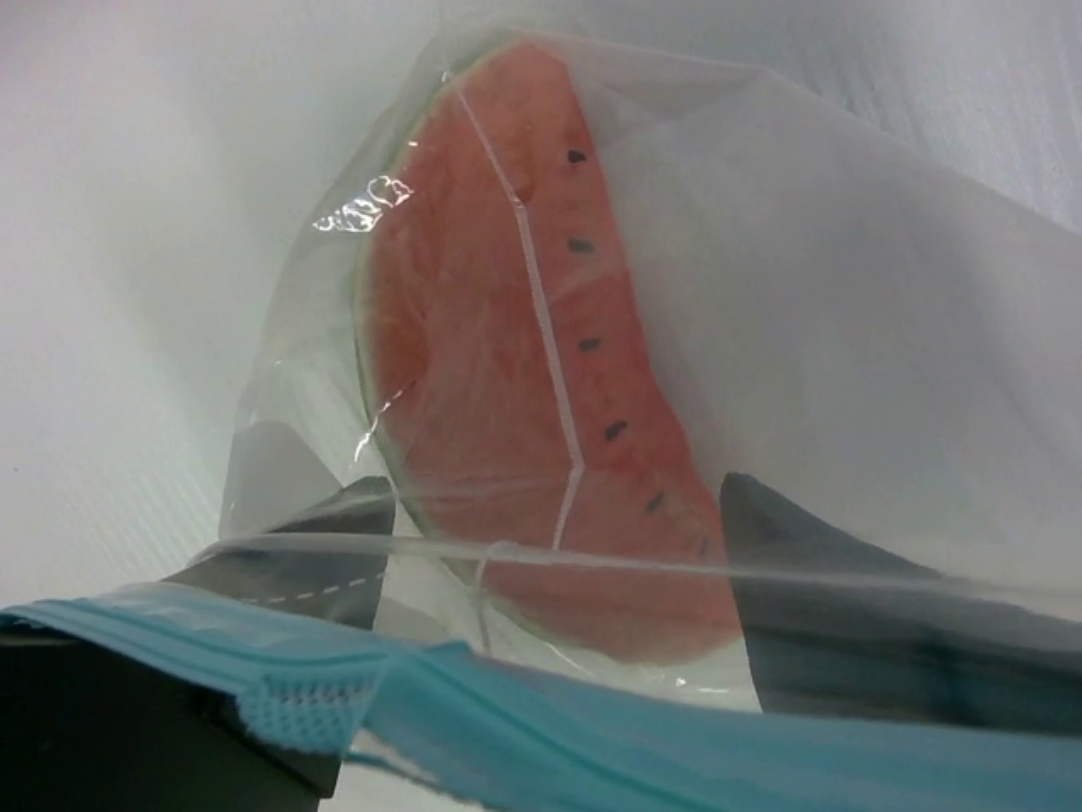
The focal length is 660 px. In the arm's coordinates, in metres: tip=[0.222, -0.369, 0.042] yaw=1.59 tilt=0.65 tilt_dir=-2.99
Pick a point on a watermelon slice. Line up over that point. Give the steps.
Watermelon slice: at (531, 432)
Going straight down, the gripper lands at: (558, 477)
Gap right in the image ≈ -0.007 m
Gap up in the image ≈ 0.011 m
Image right, in the arm's axes = (cos(yaw), sin(yaw)) = (cos(1.59), sin(1.59)) = (-0.019, 1.000)
Image up, in the arm's axes = (-sin(yaw), cos(yaw)) = (-1.000, -0.019)
Move = gap right × image right + gap up × image up = -0.007 × (-0.019, 1.000) + 0.011 × (-1.000, -0.019) = (-0.011, -0.007) m
New position = tip + move = (0.222, -0.369) + (-0.011, -0.007) = (0.211, -0.376) m
Length of the move = √((-0.011)² + (-0.007)²) = 0.013 m
Lined up before moving (within 0.02 m)? 0.013 < 0.02, so yes
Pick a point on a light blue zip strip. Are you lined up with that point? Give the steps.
Light blue zip strip: at (178, 630)
Going straight down, the gripper lands at: (558, 477)
Gap right in the image ≈ -0.030 m
Gap up in the image ≈ 0.015 m (measured in the arm's xy plane; from this camera angle, the point appears below the landing spot)
Image right, in the arm's axes = (cos(yaw), sin(yaw)) = (cos(1.59), sin(1.59)) = (-0.019, 1.000)
Image up, in the arm's axes = (-sin(yaw), cos(yaw)) = (-1.000, -0.019)
Move = gap right × image right + gap up × image up = -0.030 × (-0.019, 1.000) + 0.015 × (-1.000, -0.019) = (-0.014, -0.030) m
New position = tip + move = (0.222, -0.369) + (-0.014, -0.030) = (0.208, -0.399) m
Length of the move = √((-0.014)² + (-0.030)²) = 0.033 m
Lined up (within 0.02 m)? 0.033 ≥ 0.02, so no
